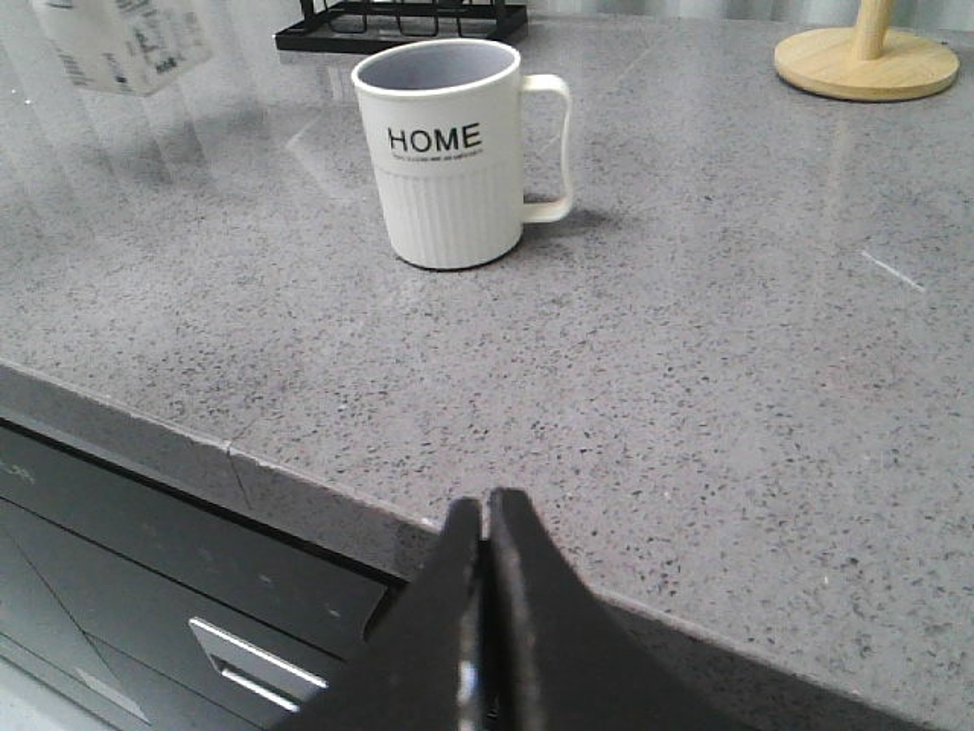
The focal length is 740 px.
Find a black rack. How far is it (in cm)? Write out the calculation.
Position in the image: (353, 26)
Edges: (289, 26), (521, 26)
Apparent span = 521 − 289 = 232 px
Real span ≈ 24.6 cm
Distance = focal length × real span / apparent span = 740 × 24.6 / 232 = 78.5 cm
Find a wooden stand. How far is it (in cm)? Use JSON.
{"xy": [868, 61], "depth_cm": 53.3}
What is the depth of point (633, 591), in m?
0.227
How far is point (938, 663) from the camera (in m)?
0.201
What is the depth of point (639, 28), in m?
0.696
